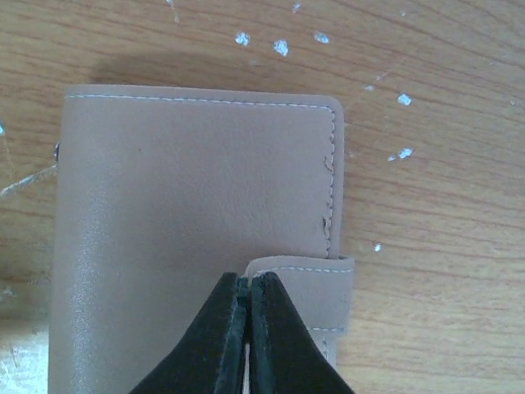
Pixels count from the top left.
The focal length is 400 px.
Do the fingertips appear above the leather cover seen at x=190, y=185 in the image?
no
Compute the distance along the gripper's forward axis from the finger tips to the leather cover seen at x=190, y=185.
about 0.6 inches
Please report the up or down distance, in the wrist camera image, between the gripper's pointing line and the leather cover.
0.8 inches up
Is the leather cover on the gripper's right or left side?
left
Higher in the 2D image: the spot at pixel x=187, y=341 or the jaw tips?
the jaw tips
